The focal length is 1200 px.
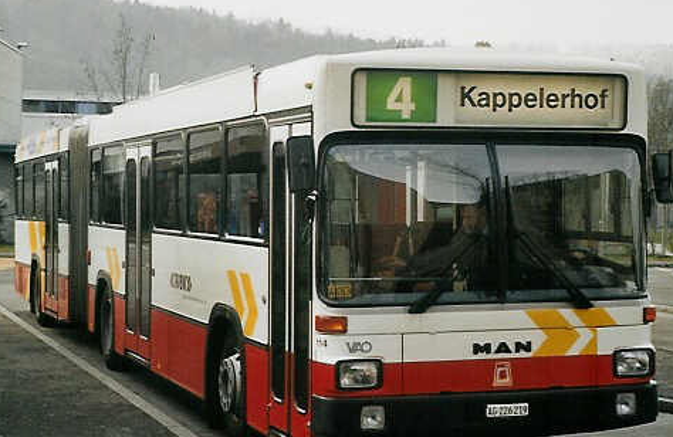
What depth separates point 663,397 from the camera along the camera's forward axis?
1194 centimetres

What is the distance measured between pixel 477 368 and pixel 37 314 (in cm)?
1318

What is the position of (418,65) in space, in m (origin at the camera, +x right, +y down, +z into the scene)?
(0.51, -0.96, 7.49)

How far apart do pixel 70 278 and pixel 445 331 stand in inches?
388

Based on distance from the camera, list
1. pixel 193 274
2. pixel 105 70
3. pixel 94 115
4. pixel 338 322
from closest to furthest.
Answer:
pixel 338 322
pixel 193 274
pixel 94 115
pixel 105 70

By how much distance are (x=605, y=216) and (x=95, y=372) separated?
7.81m

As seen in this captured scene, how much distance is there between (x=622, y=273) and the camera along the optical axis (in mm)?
7739

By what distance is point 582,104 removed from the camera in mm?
7745

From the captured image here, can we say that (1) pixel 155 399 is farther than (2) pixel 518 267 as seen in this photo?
Yes

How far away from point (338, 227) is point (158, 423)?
4032mm

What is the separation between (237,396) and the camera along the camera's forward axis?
911 cm

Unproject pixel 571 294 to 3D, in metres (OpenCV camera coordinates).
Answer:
(1.49, 0.48, 7.57)

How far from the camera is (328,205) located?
731 centimetres

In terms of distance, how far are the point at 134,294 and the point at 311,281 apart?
5.54 meters

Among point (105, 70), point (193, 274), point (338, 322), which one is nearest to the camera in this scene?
point (338, 322)

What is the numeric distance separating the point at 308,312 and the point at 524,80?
2.02 metres

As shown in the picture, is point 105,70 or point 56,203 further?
point 105,70

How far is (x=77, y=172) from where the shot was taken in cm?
1544

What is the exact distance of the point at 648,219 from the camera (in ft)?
25.6

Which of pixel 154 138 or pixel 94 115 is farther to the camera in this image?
pixel 94 115

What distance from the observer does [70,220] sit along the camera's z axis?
1587 centimetres

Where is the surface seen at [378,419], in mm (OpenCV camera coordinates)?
(255, 1213, 7297)

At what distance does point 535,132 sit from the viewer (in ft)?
25.1
